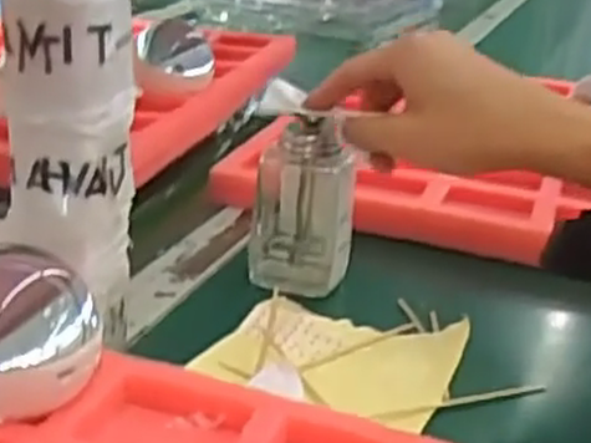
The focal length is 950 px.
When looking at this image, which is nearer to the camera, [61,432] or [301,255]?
[61,432]

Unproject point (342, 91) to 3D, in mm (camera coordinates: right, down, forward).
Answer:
(26, -74, 555)

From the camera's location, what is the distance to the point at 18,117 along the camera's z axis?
0.426 m

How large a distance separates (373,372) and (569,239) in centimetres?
12.2

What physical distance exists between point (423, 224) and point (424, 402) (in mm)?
225

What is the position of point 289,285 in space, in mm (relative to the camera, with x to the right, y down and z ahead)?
(-4, 41, 600)

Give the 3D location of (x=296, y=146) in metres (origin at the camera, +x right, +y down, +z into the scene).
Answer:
(0.000, -0.044, 0.575)

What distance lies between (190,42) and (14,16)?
481mm

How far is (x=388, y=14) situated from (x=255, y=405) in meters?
1.158

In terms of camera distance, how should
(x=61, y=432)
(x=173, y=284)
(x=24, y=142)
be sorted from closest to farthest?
(x=61, y=432) < (x=24, y=142) < (x=173, y=284)

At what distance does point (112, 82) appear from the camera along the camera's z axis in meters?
0.431

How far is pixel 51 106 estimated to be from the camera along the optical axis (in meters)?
0.413

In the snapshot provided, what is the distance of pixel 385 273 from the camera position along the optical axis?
2.162 ft

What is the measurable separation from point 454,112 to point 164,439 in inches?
8.97

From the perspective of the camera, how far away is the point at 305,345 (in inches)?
20.97

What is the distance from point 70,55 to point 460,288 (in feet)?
1.120

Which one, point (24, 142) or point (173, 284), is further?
point (173, 284)

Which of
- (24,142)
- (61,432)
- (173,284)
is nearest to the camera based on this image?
(61,432)

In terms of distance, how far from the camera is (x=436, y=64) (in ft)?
1.673

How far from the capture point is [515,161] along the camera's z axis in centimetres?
49.3

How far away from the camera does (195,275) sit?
610 mm

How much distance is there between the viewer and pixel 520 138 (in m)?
0.486

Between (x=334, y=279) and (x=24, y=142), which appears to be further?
(x=334, y=279)
